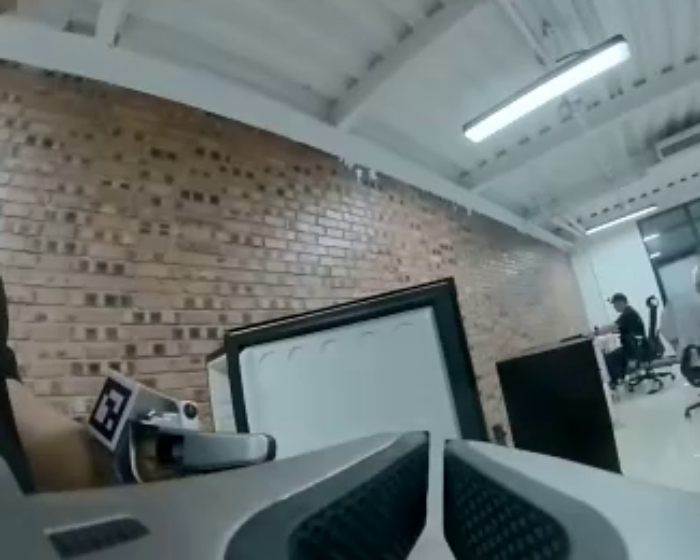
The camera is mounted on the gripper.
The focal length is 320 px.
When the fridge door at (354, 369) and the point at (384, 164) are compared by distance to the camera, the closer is the fridge door at (354, 369).
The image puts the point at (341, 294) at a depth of 1.86 metres.
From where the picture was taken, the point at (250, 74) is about 1.90 metres away.
